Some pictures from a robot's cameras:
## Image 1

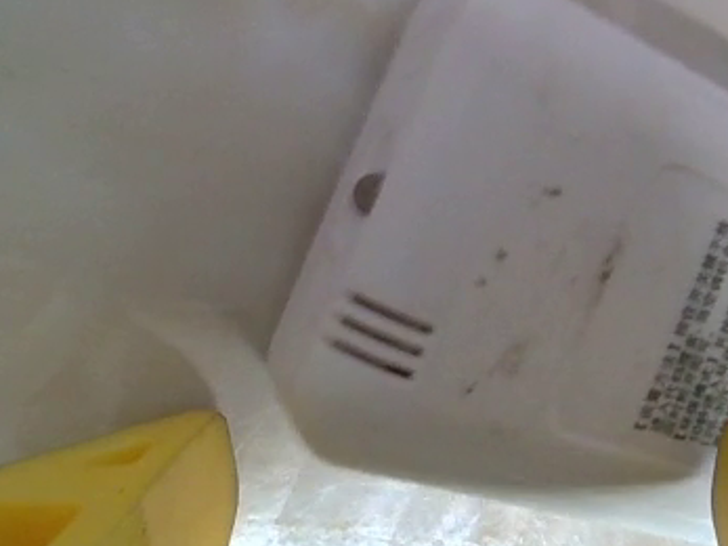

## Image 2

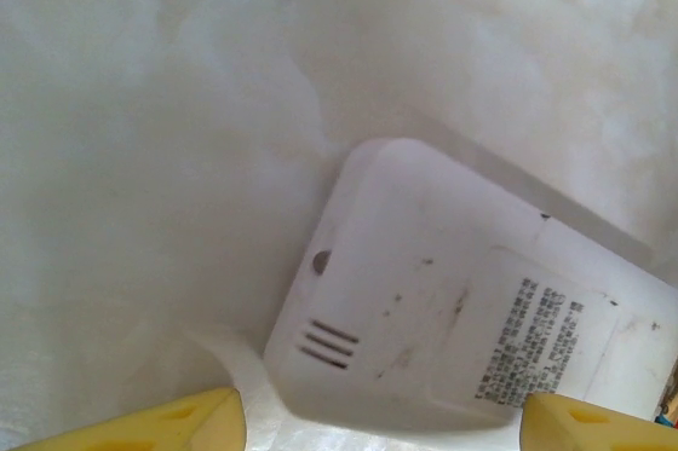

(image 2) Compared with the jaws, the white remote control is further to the right in the image.
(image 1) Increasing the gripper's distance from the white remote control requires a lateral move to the left.
